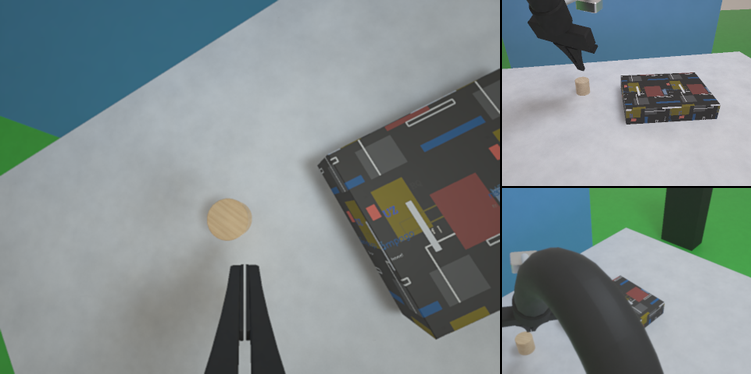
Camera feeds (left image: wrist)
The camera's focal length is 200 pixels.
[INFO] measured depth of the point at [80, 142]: 0.259 meters.
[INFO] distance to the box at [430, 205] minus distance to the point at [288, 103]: -0.069 meters.
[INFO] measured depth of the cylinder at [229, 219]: 0.186 meters.
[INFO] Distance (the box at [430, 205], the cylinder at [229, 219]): 0.170 meters.
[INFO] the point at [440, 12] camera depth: 0.234 meters.
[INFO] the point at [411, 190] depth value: 0.171 meters.
